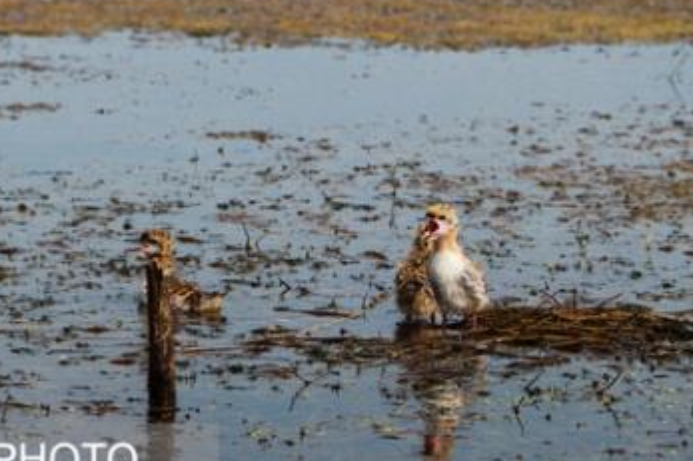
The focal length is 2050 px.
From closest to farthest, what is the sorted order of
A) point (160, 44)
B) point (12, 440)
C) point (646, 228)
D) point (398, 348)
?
point (12, 440), point (398, 348), point (646, 228), point (160, 44)

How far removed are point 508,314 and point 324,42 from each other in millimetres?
21374

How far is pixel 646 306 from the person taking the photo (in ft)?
55.9

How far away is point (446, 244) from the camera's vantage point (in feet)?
52.6

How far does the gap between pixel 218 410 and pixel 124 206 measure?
777cm

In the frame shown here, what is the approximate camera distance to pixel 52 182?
893 inches

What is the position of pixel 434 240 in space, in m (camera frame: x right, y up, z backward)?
(0.69, -0.08, -16.16)

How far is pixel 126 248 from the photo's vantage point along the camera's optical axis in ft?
62.9

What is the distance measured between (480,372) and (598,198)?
24.7ft

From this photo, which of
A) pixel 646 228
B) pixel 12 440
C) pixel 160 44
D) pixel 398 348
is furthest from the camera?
pixel 160 44

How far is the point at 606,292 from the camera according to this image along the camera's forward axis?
1766 cm

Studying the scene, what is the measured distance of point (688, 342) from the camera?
15.7 meters

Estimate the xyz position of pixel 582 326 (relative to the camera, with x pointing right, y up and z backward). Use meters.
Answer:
(1.80, -0.73, -15.63)

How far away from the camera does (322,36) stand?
3777cm

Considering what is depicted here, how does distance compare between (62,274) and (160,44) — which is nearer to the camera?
(62,274)

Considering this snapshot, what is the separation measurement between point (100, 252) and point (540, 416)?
6317mm

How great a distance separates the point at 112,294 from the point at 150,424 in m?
3.91

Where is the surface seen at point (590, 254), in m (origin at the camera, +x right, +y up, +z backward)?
(2.29, -0.23, -19.27)

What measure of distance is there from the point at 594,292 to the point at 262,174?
22.2ft

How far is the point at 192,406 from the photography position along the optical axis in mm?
13984

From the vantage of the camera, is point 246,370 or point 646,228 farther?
point 646,228

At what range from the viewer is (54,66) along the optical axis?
3309cm

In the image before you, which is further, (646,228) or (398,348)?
(646,228)
